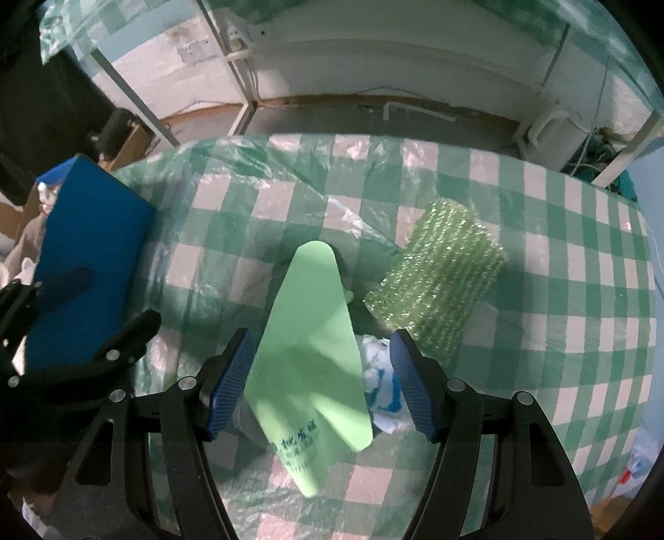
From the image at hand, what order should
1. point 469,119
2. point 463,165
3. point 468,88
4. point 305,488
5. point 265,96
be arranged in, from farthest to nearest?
point 265,96, point 469,119, point 468,88, point 463,165, point 305,488

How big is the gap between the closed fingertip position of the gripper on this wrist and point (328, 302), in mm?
32

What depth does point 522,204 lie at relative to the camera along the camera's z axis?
16.8cm

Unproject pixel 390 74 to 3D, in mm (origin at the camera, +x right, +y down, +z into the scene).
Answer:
(192, -542, 546)

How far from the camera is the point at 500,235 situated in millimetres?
171

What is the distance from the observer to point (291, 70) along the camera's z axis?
1.932ft

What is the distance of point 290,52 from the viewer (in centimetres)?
52.0

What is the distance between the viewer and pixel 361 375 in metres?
0.128

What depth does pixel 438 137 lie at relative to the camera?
0.611 meters

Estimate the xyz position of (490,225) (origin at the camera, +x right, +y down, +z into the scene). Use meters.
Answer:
(0.137, -0.035, 0.173)

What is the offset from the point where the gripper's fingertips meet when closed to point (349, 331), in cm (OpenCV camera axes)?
(1.5, -0.1, 1.4)

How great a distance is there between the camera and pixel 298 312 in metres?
0.150

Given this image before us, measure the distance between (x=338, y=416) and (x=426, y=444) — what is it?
0.084 m

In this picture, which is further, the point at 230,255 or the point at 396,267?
the point at 230,255

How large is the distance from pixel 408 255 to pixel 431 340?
0.199 ft

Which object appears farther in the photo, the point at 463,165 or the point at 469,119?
the point at 469,119

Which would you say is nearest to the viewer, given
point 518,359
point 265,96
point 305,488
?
point 305,488

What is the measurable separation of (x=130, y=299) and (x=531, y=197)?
15.35 inches

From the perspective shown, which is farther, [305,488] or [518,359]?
[518,359]

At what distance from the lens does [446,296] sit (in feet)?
0.527

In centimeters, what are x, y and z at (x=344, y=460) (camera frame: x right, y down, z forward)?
(1.7, 14.1, 14.9)

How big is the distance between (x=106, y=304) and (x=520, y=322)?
1.193 feet

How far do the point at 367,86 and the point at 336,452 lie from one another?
0.822 meters

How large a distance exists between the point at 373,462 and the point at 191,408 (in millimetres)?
150

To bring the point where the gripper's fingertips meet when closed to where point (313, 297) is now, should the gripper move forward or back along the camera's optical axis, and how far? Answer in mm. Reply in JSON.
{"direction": "forward", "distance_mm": 29}

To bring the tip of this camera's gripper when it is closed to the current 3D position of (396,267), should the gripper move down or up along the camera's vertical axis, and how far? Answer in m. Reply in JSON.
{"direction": "up", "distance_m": 0.037}

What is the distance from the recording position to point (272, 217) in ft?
0.650
